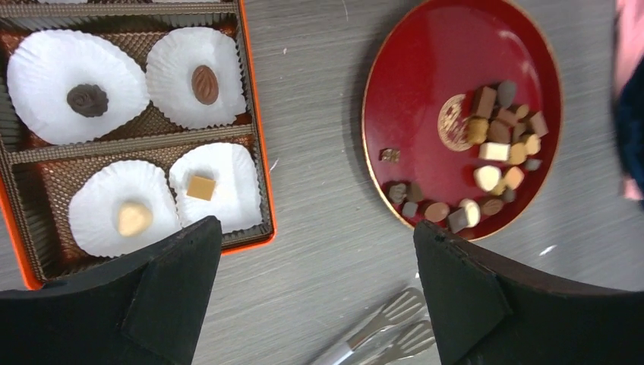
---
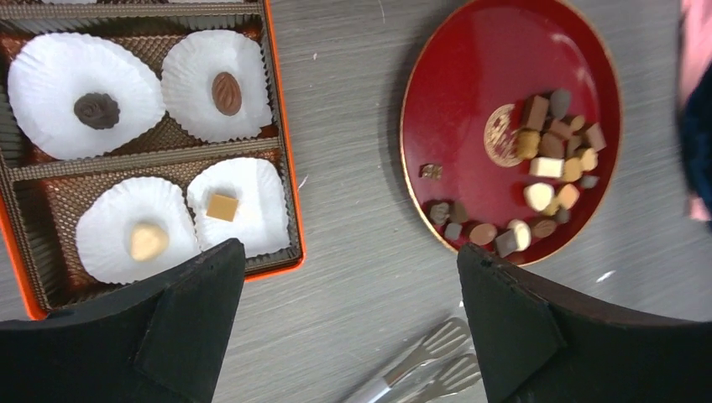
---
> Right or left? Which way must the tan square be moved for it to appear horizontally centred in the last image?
Right
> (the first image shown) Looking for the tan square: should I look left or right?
Left
